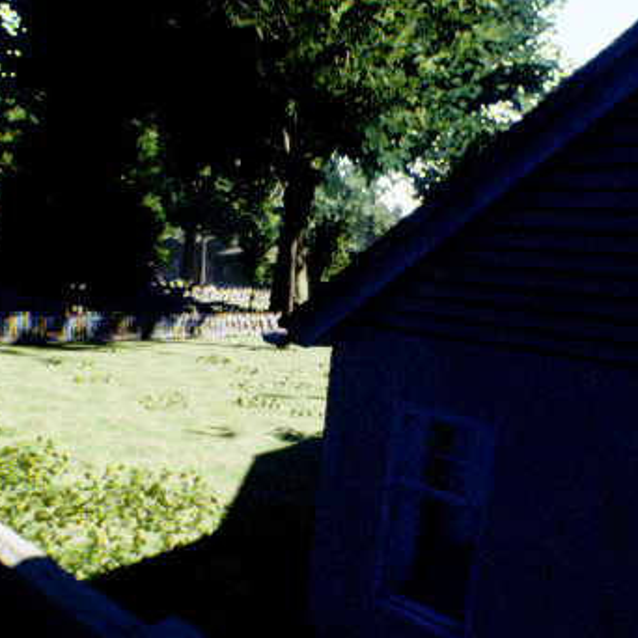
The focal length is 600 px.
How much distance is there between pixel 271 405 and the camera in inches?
667

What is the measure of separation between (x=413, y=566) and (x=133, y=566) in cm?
361

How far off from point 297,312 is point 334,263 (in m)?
35.4

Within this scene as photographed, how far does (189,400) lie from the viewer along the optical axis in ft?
56.0

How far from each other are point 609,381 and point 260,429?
11.1m

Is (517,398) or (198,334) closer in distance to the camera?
(517,398)

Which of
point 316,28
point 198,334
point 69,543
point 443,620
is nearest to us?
point 443,620

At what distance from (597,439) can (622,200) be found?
1.79m

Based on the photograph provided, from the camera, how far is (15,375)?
59.6 feet

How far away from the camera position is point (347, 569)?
591 centimetres

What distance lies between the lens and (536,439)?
472 cm

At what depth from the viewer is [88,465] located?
1101cm

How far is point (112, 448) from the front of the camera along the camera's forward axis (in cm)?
1222

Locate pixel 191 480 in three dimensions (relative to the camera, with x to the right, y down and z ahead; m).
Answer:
(-2.30, 2.96, 10.82)

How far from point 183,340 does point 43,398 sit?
1363cm

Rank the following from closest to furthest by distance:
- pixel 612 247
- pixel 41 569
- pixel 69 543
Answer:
pixel 612 247
pixel 41 569
pixel 69 543

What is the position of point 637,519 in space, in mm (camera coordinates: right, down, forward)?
(2368, 1494, 4241)

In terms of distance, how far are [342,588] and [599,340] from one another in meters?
3.56

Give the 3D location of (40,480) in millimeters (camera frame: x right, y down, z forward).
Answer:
(-4722, 2775, 10234)

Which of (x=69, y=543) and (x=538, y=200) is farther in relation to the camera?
(x=69, y=543)

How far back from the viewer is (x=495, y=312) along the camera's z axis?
4958 mm

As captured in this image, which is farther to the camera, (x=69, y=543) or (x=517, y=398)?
(x=69, y=543)

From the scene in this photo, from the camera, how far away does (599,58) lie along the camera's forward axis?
4006mm
